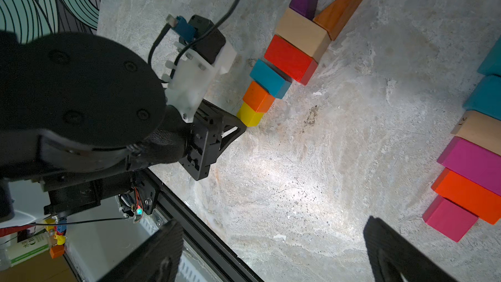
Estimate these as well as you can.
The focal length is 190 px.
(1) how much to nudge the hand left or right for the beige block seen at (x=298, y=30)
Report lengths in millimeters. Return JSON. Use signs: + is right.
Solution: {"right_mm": 30}
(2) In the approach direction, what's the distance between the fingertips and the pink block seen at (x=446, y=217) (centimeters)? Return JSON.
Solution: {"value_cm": 6.9}
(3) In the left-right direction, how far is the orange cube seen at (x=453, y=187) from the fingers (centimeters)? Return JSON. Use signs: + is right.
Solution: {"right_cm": 17.5}
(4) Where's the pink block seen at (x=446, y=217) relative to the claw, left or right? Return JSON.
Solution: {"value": "right"}
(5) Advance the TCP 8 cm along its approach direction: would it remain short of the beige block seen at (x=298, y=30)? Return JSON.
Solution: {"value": true}
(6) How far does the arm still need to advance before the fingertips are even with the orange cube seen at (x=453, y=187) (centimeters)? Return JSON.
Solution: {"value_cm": 8.0}
